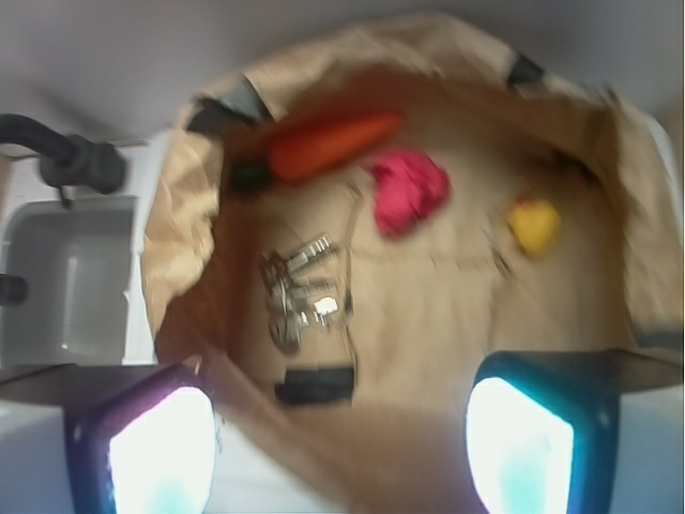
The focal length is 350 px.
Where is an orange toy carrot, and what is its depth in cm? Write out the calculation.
Location: (310, 149)
Opposite edges: (269, 165), (402, 115)
Size in the image = √((402 - 269)² + (165 - 115)²) = 142 px
True size ≈ 9.6 cm
Distance from the camera = focal length × true size / size in the image = 350 × 9.6 / 142 = 23.7 cm
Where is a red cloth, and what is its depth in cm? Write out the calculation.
Location: (412, 186)
Opposite edges: (374, 207), (435, 164)
Size in the image = √((435 - 374)² + (207 - 164)²) = 75 px
True size ≈ 4.9 cm
Distance from the camera = focal length × true size / size in the image = 350 × 4.9 / 75 = 22.9 cm
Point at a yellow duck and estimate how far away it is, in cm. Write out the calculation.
Location: (533, 220)
Opposite edges: (523, 201), (549, 248)
Size in the image = √((549 - 523)² + (248 - 201)²) = 54 px
True size ≈ 3.6 cm
Distance from the camera = focal length × true size / size in the image = 350 × 3.6 / 54 = 23.3 cm
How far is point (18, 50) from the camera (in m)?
0.210
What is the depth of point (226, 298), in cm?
25.9
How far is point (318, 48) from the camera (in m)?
0.165
